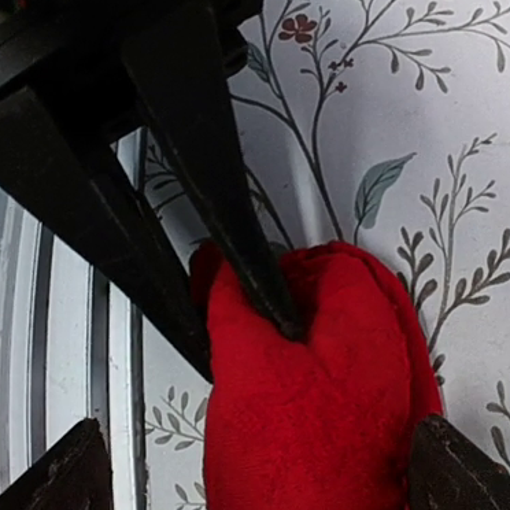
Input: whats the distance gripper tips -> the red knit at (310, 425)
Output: 1.8 centimetres
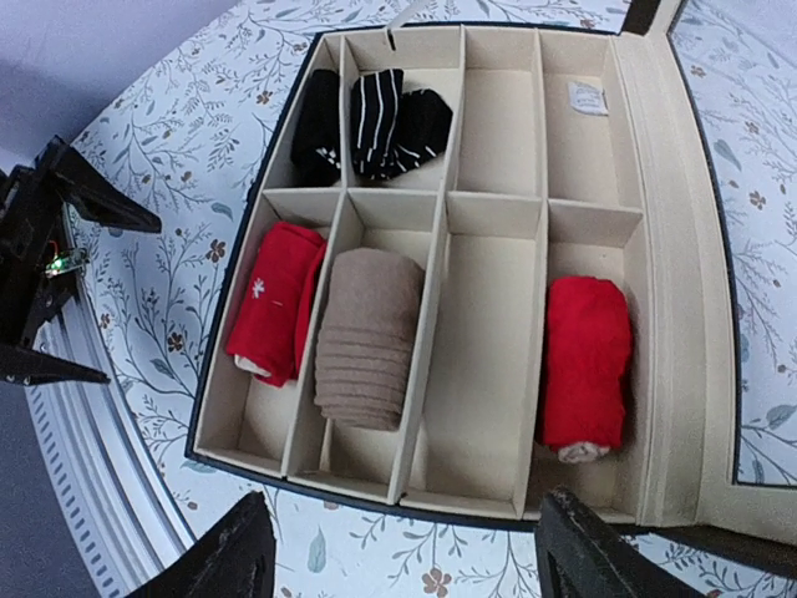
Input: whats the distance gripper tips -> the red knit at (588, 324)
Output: 13.4 centimetres
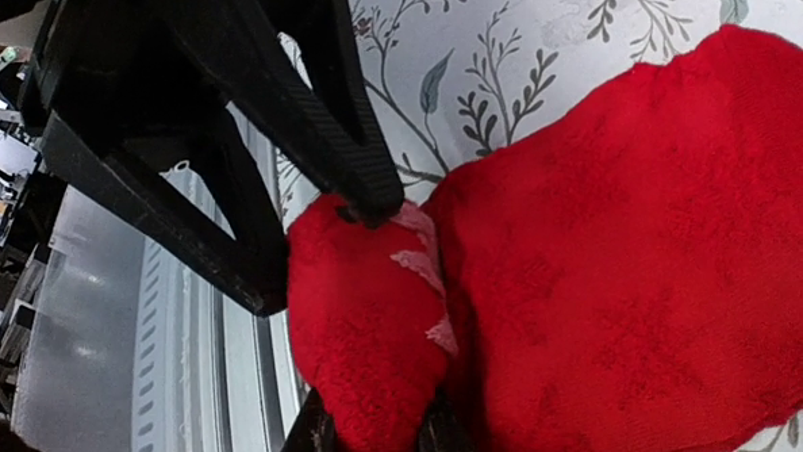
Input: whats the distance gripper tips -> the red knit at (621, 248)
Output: 6.2 centimetres
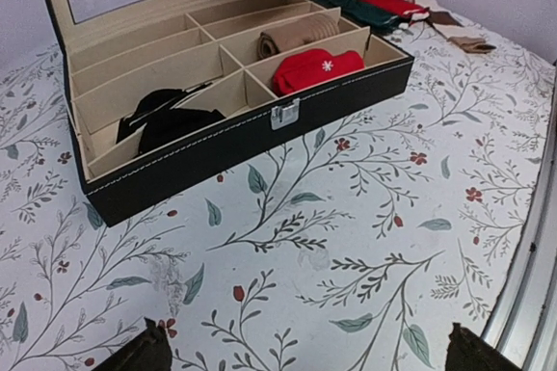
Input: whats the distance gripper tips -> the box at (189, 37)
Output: 35.8 centimetres
